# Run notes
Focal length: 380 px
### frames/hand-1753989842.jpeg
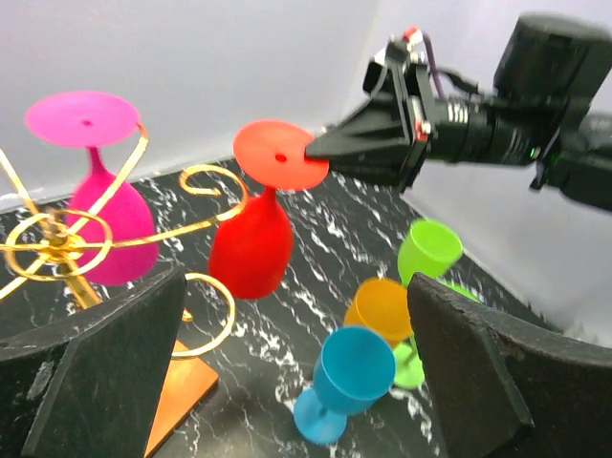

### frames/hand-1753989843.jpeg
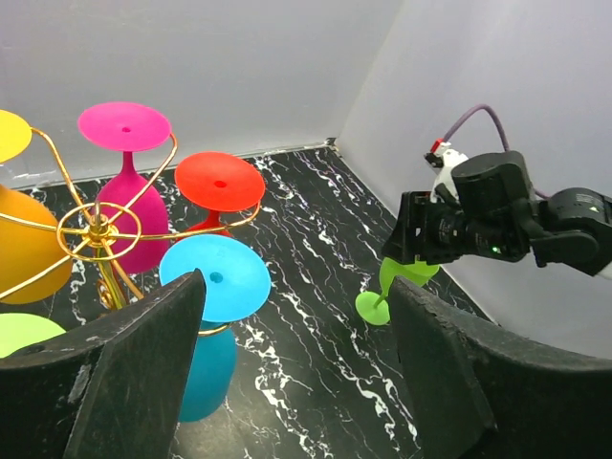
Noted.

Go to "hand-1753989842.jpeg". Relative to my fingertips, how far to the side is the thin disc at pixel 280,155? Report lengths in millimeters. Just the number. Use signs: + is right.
-14
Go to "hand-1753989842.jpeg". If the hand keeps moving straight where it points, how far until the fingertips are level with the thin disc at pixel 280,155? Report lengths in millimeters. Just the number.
149
